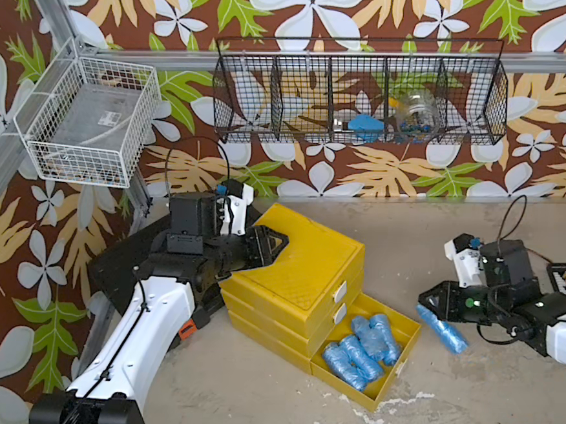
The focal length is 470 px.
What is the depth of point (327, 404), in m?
0.90
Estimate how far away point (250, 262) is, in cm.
75.3
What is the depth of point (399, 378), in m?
0.92
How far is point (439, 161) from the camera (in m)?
1.18
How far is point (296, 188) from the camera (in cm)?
124.6
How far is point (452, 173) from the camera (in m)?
1.21
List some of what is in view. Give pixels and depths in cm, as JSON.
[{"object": "black wire basket", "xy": [303, 89], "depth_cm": 98.2}, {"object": "white wire basket", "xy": [84, 117], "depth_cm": 87.1}]
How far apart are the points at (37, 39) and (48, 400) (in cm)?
71.1
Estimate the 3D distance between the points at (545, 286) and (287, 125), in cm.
69.8
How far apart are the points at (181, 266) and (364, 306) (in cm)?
47.2
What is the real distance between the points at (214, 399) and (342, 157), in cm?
62.3
